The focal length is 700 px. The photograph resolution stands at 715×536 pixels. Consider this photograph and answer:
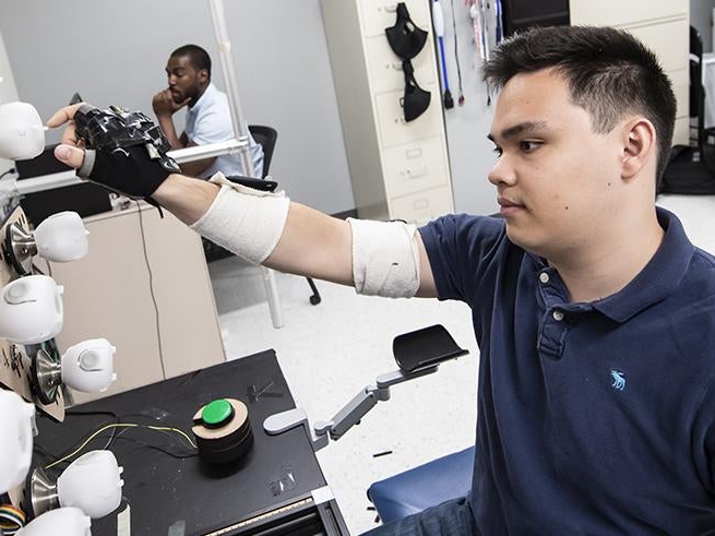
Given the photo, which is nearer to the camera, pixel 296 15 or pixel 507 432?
pixel 507 432

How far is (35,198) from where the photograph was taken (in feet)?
7.96

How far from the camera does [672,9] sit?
3.92 m

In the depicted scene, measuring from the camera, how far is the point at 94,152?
949 millimetres

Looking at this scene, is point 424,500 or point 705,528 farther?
point 424,500

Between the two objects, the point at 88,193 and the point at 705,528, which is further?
the point at 88,193

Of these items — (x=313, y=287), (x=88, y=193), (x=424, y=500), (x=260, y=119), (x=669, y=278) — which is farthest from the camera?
(x=260, y=119)

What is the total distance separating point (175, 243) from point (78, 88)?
64.0 inches

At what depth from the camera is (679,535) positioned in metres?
0.94

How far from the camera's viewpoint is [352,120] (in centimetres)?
395

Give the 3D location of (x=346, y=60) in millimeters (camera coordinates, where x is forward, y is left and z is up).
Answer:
(3753, 69, 1115)

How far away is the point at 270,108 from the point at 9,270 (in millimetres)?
3259

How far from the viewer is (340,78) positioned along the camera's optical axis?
3953mm

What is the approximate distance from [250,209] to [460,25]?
9.27 feet

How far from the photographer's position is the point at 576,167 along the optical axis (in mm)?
953

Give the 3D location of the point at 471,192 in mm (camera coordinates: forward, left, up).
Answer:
(3923, -612, 415)

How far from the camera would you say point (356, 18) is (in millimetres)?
3433

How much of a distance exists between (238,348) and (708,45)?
3621 mm

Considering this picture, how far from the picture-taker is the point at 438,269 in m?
1.25

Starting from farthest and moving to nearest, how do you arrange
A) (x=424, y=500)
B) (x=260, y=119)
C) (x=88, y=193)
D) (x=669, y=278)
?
(x=260, y=119)
(x=88, y=193)
(x=424, y=500)
(x=669, y=278)

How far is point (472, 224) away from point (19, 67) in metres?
3.14

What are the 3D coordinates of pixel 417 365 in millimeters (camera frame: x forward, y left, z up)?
(1265, -103, -174)

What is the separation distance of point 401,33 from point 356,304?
52.8 inches
